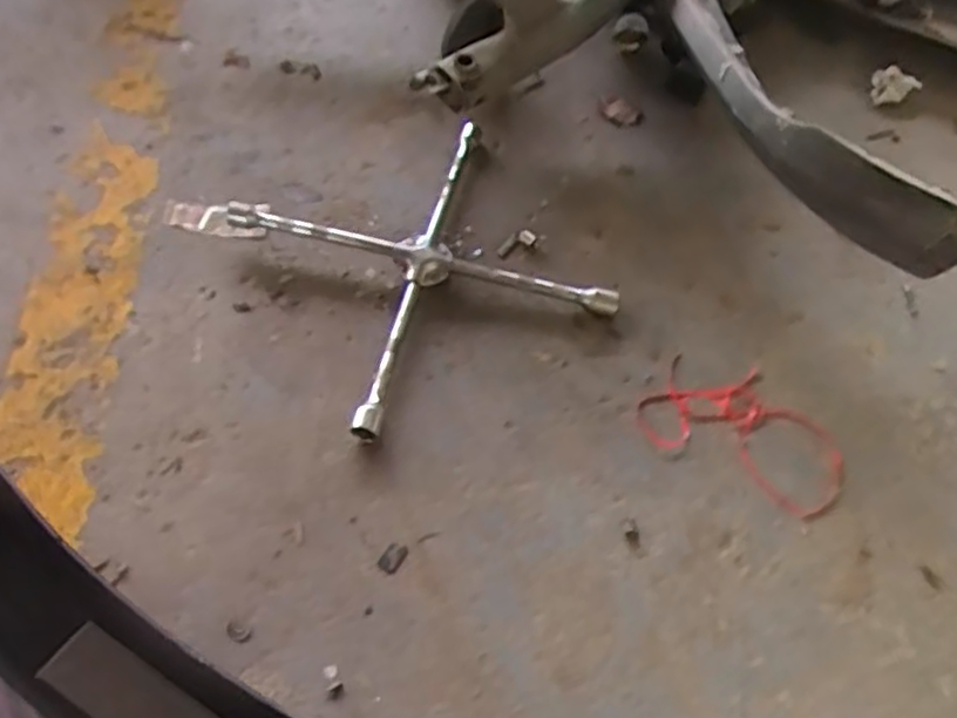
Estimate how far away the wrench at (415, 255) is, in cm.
89.1
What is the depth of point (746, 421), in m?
0.820
